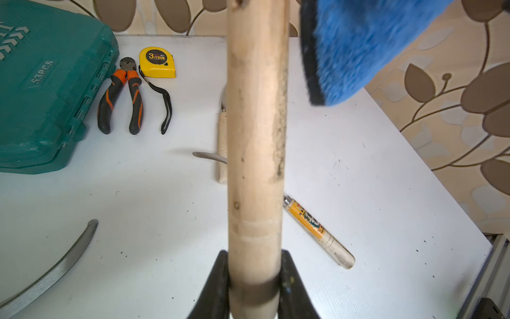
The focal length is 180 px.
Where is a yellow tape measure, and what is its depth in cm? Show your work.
Pixel: (156, 60)
Edges: (157, 47), (157, 77)
Size in pixels = 77 - 47 = 30 px
True size: about 5.4 cm
Depth = focal length * true size / size in pixels = 180 * 5.4 / 30 = 32.4 cm
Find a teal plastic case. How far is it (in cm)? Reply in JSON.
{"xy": [59, 48], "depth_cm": 24.5}
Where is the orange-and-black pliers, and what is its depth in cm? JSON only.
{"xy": [126, 73], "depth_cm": 30.6}
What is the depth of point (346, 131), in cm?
43.4
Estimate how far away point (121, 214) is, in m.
0.229
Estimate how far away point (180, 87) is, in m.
0.346
